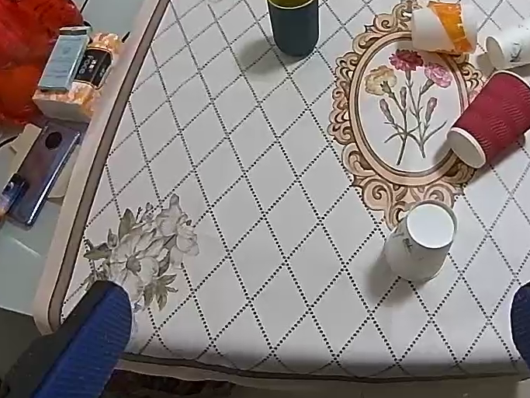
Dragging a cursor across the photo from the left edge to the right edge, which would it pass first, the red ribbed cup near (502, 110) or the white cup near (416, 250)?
the white cup
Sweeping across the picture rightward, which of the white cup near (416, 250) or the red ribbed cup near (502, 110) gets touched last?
the red ribbed cup
